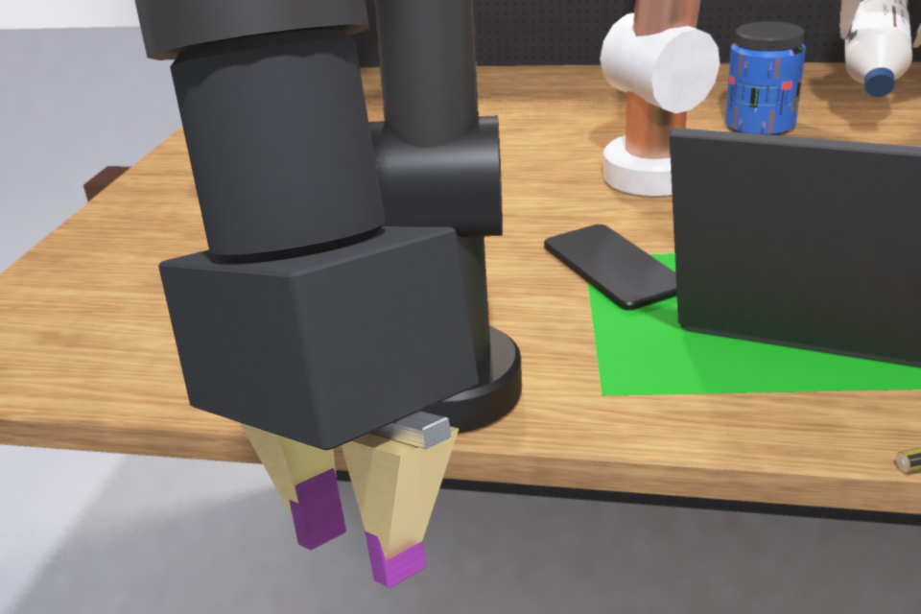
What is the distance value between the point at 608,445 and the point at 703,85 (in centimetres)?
45.6

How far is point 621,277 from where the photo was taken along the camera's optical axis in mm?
815

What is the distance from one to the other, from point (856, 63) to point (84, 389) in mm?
860

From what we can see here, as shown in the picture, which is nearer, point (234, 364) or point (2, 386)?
point (234, 364)

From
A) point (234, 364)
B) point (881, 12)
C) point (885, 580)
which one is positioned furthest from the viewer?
point (885, 580)

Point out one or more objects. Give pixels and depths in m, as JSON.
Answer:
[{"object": "bottle", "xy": [879, 45], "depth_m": 1.009}, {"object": "phone", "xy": [614, 266], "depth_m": 0.833}]

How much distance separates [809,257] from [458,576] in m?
1.20

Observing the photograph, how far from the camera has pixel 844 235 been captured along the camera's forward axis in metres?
0.61

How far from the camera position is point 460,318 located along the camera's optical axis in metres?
0.26

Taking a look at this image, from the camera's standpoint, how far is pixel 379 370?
0.790 feet

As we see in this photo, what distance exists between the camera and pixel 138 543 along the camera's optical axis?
1806 millimetres

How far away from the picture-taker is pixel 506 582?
1.66 metres

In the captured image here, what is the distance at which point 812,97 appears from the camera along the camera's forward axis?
1.20 meters

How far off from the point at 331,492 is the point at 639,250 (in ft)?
1.98

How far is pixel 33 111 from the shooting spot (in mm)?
4224

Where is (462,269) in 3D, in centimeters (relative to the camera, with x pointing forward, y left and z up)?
(61.5, -0.2, 2.5)

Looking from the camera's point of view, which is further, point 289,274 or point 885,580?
point 885,580

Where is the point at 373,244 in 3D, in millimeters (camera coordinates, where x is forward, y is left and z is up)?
(248, 23, 17)
